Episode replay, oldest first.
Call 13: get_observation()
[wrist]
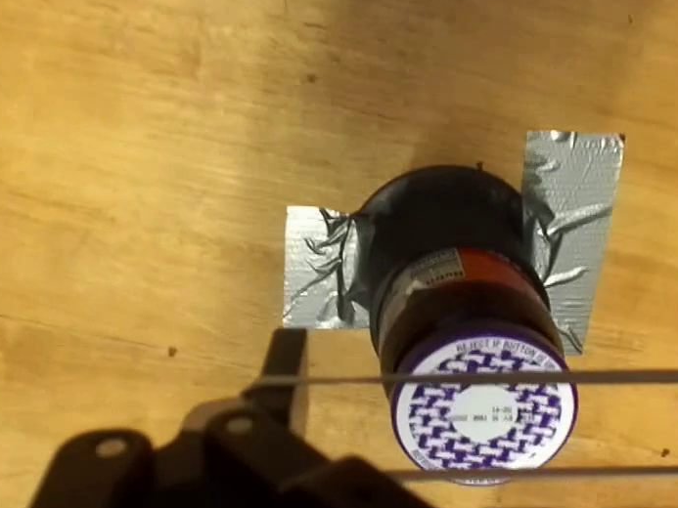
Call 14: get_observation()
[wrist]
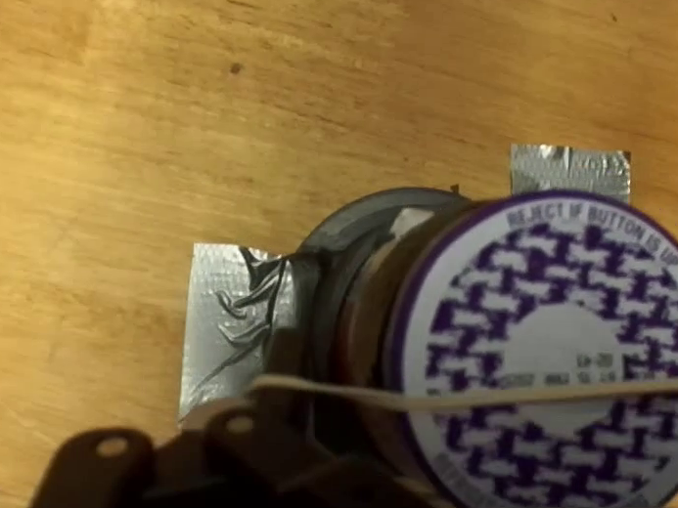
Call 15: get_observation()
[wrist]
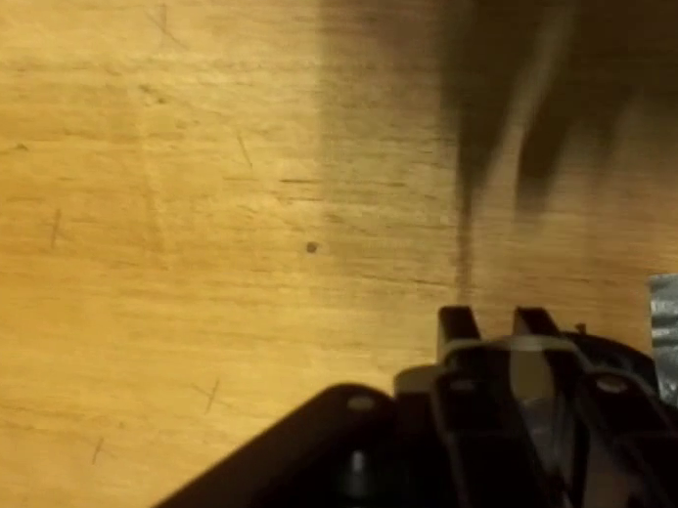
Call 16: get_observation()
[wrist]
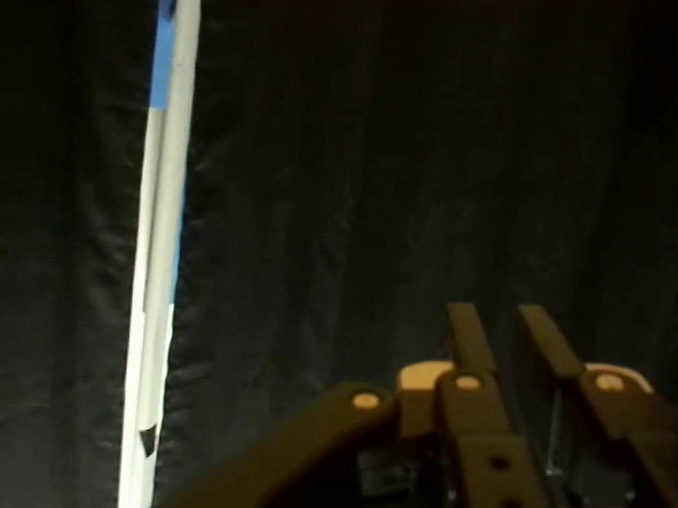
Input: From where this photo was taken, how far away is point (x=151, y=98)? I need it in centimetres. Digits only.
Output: 94.8
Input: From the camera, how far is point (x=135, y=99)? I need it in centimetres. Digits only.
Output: 92.2
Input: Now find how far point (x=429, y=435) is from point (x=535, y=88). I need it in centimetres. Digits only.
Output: 71.9
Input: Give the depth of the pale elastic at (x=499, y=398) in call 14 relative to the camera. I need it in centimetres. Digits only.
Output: 12.8
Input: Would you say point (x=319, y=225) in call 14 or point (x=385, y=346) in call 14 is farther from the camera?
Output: point (x=319, y=225) in call 14
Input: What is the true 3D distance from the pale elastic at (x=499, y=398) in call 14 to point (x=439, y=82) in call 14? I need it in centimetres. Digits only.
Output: 17.1
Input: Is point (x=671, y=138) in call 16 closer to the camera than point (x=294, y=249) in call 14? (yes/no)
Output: No
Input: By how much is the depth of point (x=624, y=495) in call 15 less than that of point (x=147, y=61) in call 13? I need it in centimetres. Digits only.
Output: 23.7
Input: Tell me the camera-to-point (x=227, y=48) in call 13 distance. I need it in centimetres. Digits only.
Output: 33.6
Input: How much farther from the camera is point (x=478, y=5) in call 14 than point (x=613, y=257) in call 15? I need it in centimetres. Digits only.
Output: 5.0
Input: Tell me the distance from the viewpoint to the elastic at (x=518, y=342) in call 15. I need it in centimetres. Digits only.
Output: 16.2
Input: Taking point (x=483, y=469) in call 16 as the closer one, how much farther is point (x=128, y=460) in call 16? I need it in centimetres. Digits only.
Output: 99.2
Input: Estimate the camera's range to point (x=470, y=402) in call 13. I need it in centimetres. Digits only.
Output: 24.7
